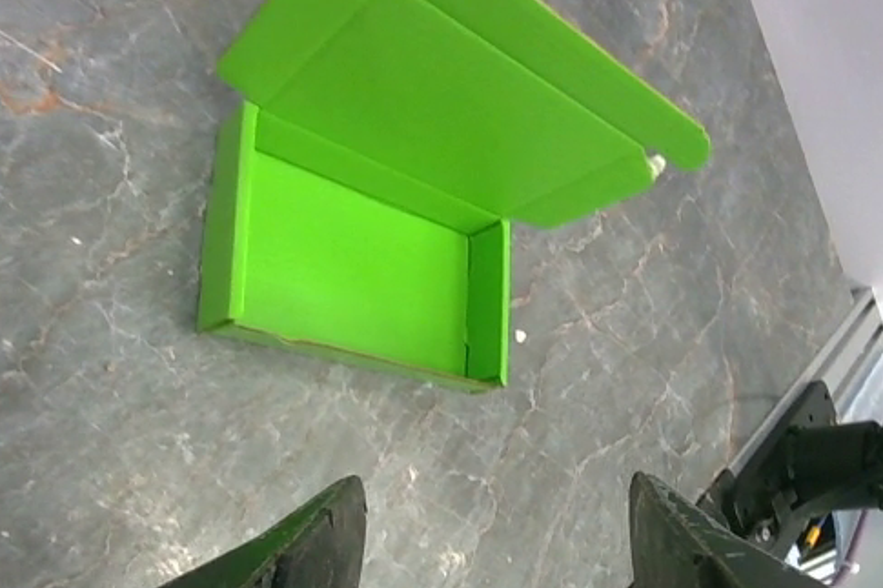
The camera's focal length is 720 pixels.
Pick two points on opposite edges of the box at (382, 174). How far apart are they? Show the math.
Actual size: about 14.3 cm
Opposite edges: (226, 55), (509, 272)
Apparent size = sqrt((509 - 226)^2 + (272 - 55)^2) = 357 px
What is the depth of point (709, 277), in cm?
50.5
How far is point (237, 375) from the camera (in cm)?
25.4
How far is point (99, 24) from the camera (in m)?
0.240
